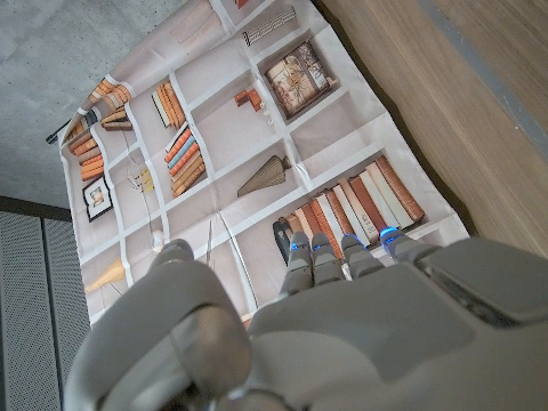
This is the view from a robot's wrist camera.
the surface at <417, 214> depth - 44.4 cm.
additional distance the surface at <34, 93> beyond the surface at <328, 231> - 39.1 cm.
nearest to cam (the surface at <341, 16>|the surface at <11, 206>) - The surface at <341, 16>.
